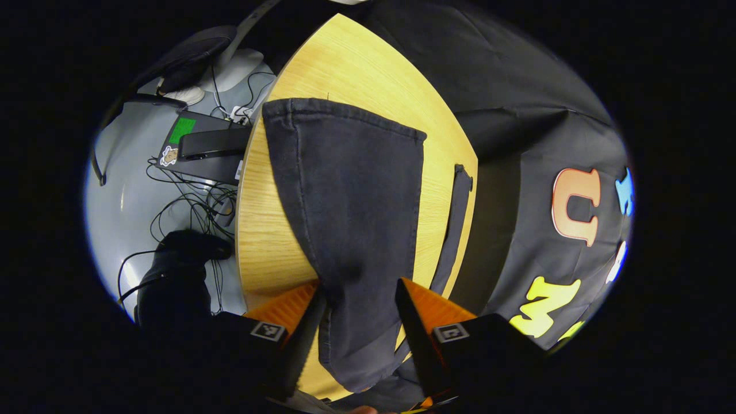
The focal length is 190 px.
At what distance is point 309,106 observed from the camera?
9.1cm

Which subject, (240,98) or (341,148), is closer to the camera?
(341,148)

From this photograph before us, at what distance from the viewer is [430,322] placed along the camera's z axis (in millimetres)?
77

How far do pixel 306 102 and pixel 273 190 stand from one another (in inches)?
2.50

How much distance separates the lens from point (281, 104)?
0.080 m

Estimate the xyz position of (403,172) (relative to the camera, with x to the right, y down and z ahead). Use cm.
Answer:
(3.7, -4.3, 17.7)

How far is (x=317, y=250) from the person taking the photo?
0.383 ft

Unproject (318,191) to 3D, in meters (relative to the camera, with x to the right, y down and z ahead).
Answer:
(-0.030, -0.013, 0.111)

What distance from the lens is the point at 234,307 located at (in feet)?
2.693

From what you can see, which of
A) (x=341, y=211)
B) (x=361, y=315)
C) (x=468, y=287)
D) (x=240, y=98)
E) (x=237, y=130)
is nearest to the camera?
(x=341, y=211)

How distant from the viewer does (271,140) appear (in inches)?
3.38

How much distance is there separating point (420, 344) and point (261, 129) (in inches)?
6.13

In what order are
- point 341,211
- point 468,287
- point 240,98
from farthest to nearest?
point 240,98 → point 468,287 → point 341,211

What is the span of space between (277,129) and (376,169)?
0.086 metres

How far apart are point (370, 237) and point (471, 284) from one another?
67.0cm

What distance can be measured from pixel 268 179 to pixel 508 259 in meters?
0.721

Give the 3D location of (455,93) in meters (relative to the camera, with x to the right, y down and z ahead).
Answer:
(0.338, -0.501, 0.503)

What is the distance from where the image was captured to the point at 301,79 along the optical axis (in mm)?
91

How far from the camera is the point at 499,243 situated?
528mm

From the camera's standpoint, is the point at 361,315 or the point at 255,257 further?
the point at 361,315

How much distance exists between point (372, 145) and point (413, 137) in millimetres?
69

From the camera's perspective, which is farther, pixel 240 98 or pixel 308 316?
pixel 240 98

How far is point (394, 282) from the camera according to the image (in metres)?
0.199
